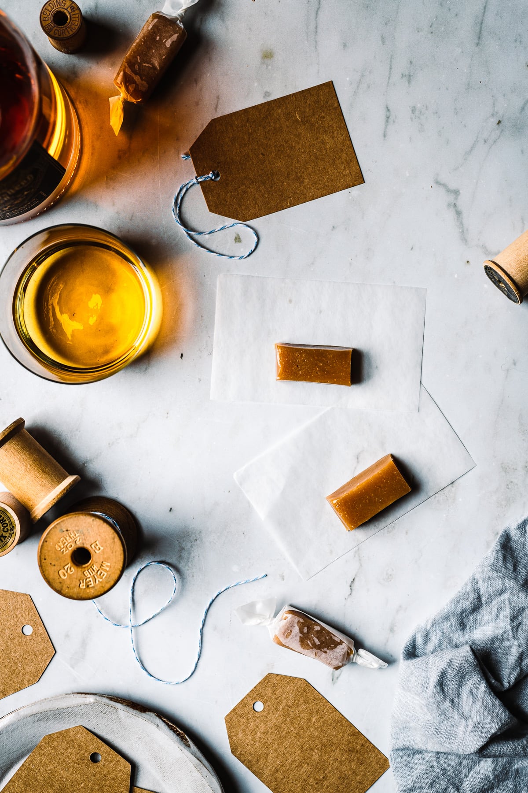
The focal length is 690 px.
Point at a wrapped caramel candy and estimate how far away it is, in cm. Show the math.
Position in the image: (306, 634)
Edge pixels: (241, 606), (384, 668)
Span in pixels = √((384 − 241)² + (668 − 606)²) = 156 px
Actual span ≈ 8.5 cm
Distance from the camera = focal length × actual span / span in pixels = 690 × 8.5 / 156 = 37.6 cm
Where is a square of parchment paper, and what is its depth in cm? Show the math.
Position in the image: (334, 465)
Edge pixels: (260, 515), (450, 429)
Span in pixels = √((450 − 260)² + (515 − 429)²) = 209 px
Actual span ≈ 11.7 cm
Distance from the camera = focal length × actual span / span in pixels = 690 × 11.7 / 209 = 38.6 cm
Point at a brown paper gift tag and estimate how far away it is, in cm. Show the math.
Position in the image: (276, 154)
Edge pixels: (200, 183), (347, 131)
Span in pixels = √((347 − 200)² + (183 − 131)²) = 156 px
Actual span ≈ 8.7 cm
Distance from the camera = focal length × actual span / span in pixels = 690 × 8.7 / 156 = 38.5 cm
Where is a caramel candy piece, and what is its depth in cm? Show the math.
Position in the image: (149, 56)
Edge pixels: (125, 98), (173, 16)
Span in pixels = √((173 − 125)² + (98 − 16)²) = 95 px
Actual span ≈ 5.0 cm
Distance from the camera = focal length × actual span / span in pixels = 690 × 5.0 / 95 = 36.3 cm
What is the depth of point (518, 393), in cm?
38.7
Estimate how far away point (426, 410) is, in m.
0.385
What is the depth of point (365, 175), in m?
0.382
